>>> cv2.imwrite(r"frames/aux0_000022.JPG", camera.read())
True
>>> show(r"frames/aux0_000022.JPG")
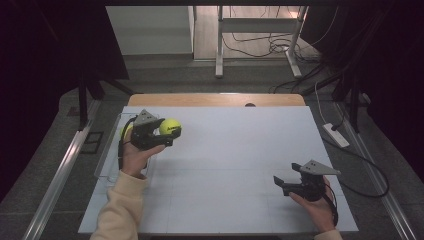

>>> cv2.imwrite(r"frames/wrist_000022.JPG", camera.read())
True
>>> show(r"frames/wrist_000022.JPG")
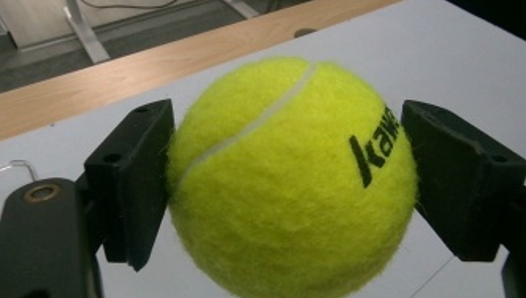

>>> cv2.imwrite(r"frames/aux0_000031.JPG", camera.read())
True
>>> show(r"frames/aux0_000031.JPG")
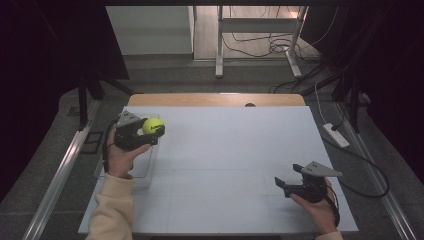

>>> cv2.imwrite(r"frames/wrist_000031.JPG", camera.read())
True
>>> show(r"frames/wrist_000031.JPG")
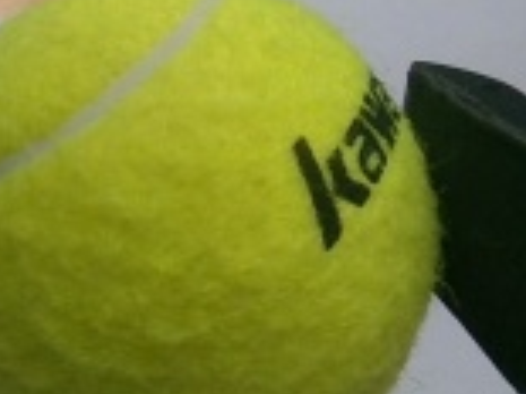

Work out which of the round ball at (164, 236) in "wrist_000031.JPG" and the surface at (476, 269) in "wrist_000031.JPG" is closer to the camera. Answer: The round ball at (164, 236) in "wrist_000031.JPG" is closest.
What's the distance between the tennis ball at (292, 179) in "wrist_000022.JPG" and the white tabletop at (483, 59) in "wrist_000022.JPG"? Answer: I'd say 49.9 centimetres.
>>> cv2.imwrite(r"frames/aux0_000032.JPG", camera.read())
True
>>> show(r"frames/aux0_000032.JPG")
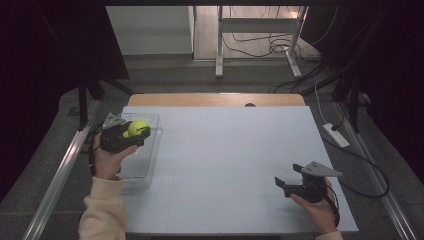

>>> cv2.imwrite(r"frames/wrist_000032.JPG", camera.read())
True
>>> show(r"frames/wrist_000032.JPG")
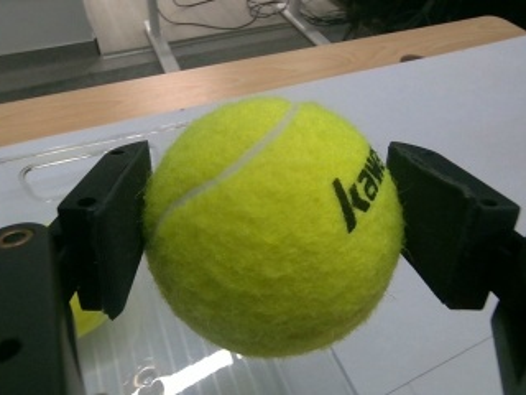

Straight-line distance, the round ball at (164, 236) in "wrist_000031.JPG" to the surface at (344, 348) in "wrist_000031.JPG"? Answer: ~2.5 centimetres
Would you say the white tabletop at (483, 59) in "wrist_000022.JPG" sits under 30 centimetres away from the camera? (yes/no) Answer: No.
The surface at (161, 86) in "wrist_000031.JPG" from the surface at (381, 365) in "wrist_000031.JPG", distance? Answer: Just about 4.2 centimetres.
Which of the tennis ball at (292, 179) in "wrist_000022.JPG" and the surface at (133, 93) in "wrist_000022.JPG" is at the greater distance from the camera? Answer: The surface at (133, 93) in "wrist_000022.JPG" is further away.
